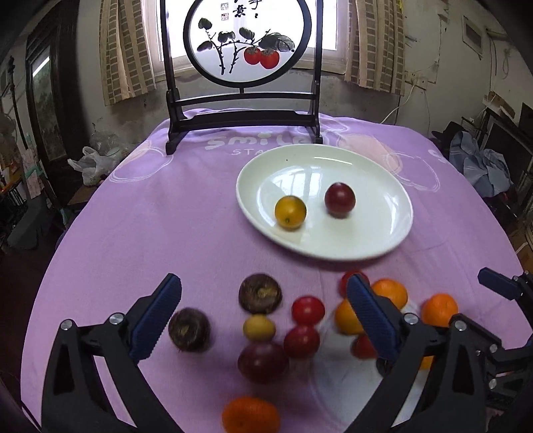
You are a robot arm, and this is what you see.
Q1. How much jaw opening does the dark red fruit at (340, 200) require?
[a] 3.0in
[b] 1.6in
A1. [b]

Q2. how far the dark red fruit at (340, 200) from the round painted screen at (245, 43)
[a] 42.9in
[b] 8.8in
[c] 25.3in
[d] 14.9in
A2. [d]

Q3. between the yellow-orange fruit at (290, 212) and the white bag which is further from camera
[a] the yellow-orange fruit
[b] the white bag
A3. [b]

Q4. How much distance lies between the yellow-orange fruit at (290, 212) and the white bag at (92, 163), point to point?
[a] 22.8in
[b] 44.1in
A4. [b]

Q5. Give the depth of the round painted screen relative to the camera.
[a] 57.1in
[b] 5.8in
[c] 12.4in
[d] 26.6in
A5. [c]

